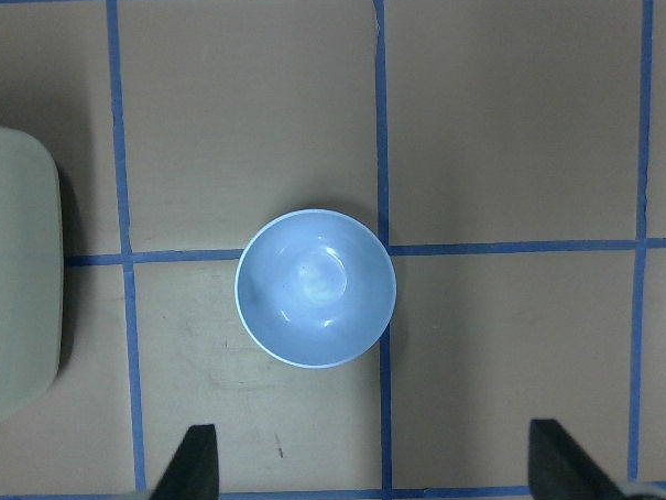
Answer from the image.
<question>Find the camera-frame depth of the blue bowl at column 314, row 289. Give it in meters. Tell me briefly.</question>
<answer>Maybe 0.481m.</answer>
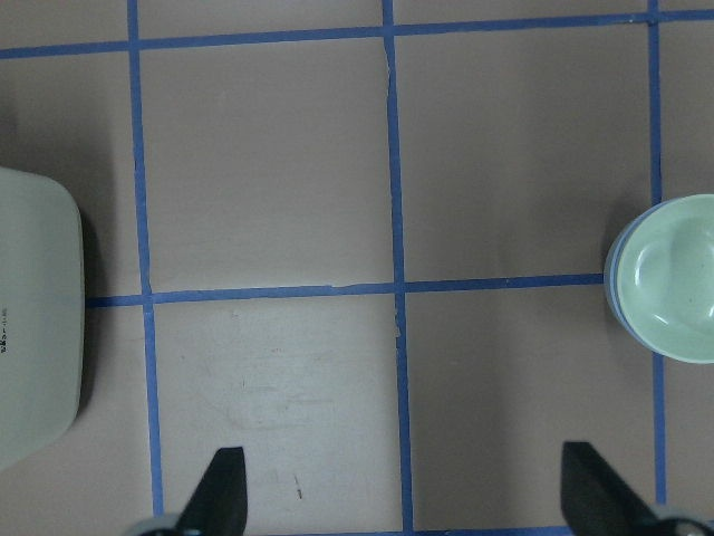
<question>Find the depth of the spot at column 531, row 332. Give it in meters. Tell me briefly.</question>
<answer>Maybe 0.486m.</answer>
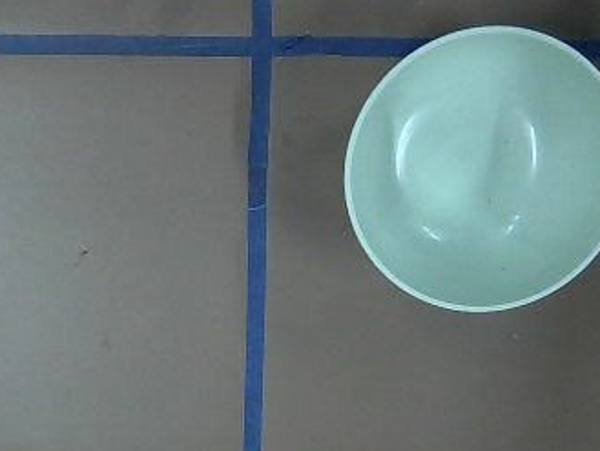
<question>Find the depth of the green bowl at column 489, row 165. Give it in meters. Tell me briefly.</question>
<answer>Maybe 0.458m.</answer>
